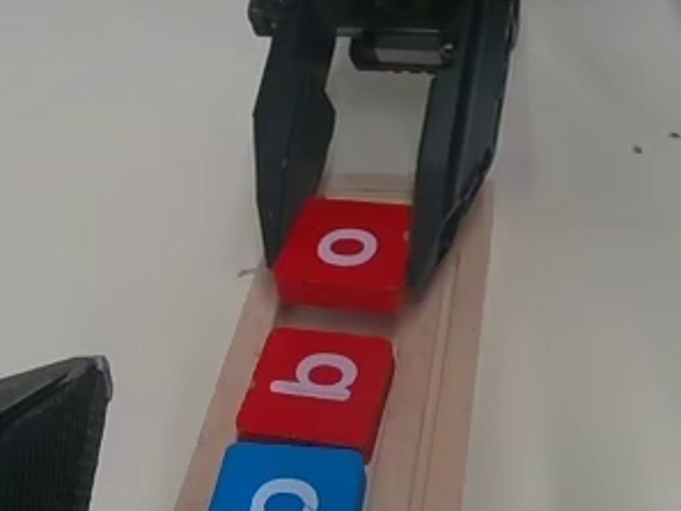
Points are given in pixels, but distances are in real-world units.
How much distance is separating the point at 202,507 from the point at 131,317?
0.063m

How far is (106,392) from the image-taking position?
107 millimetres

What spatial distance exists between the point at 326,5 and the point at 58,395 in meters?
0.173

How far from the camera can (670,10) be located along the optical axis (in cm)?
31.6

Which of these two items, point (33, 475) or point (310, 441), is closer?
point (33, 475)

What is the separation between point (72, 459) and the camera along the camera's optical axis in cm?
9.1

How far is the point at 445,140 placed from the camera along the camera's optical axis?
0.716ft

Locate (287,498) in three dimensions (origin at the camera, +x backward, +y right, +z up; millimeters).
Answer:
(-176, -11, -49)

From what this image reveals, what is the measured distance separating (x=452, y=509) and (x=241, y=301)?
0.263ft

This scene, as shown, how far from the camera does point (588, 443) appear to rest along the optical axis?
19.5 centimetres

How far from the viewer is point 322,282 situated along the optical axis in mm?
215

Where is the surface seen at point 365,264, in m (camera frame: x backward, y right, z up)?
(-0.218, 0.006, -0.003)

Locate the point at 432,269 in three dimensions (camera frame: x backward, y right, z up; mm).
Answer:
(-224, 23, -4)

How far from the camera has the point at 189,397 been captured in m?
0.213

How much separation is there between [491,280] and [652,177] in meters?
0.062

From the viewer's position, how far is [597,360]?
0.209 meters

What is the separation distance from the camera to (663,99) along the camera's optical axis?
279 millimetres

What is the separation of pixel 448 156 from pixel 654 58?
118 millimetres

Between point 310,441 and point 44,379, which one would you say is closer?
point 44,379

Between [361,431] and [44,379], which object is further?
[361,431]

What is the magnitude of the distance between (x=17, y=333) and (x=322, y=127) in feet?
0.325
